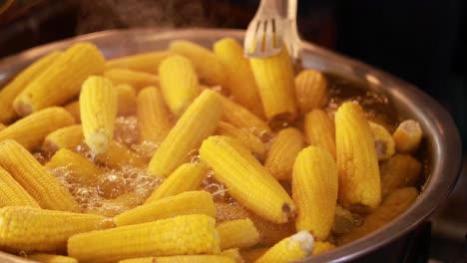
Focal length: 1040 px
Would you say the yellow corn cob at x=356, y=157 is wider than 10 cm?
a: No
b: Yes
a
